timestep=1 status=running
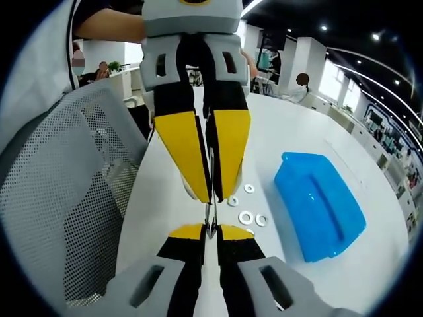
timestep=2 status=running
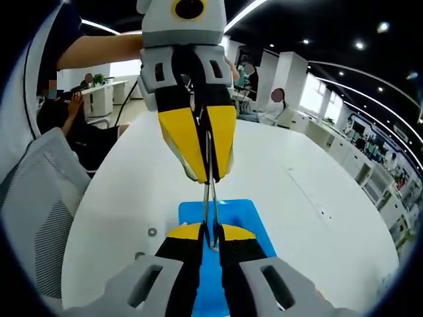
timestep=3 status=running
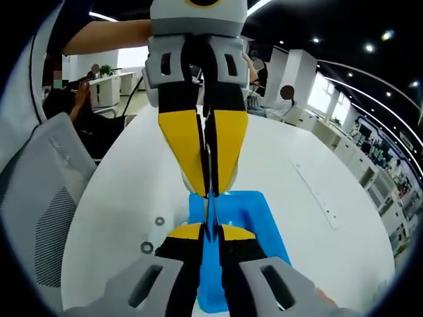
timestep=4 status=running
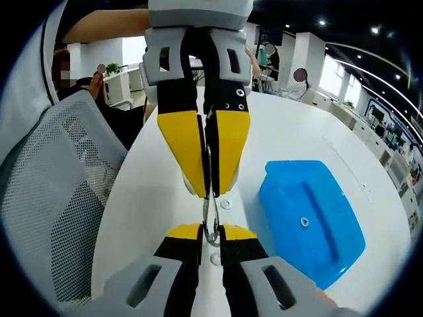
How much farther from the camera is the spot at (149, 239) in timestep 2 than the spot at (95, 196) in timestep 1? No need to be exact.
37 mm
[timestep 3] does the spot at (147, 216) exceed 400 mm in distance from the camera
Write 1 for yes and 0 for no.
0
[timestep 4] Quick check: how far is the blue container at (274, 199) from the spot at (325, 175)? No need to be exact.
114 mm
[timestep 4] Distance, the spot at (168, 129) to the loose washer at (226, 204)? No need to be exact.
142 mm
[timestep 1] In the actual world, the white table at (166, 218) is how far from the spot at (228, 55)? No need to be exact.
178 mm
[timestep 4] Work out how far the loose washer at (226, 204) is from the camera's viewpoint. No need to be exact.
180 mm
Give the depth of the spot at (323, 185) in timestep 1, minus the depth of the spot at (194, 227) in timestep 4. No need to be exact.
111 mm
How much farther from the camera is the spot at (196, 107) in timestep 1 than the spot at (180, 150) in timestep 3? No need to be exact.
362 mm
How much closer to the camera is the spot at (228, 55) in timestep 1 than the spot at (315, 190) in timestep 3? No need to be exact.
264 mm
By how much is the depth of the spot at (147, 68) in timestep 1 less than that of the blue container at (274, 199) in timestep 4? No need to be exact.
82 mm
